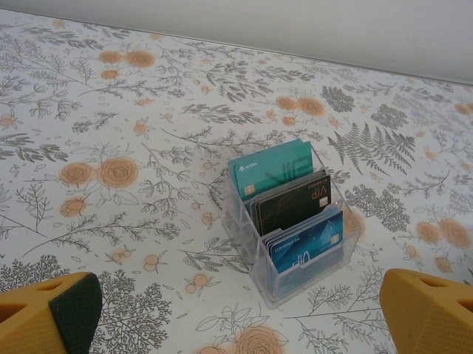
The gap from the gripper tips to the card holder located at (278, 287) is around 17 centimeters.
